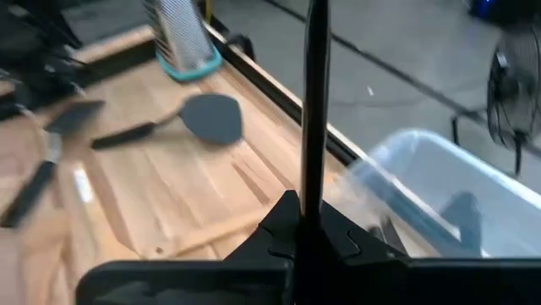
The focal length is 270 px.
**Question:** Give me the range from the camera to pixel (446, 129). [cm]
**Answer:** In camera coordinates, pixel (446, 129) has a depth of 162.7 cm.

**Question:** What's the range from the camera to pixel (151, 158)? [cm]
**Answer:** The depth of pixel (151, 158) is 47.7 cm.

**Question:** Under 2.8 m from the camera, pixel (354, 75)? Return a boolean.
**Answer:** True

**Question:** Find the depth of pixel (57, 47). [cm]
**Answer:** The range from the camera to pixel (57, 47) is 62.0 cm.

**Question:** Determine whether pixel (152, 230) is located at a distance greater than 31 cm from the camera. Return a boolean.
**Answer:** True

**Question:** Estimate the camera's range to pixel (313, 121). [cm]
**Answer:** The distance between the lens and pixel (313, 121) is 7.5 cm.

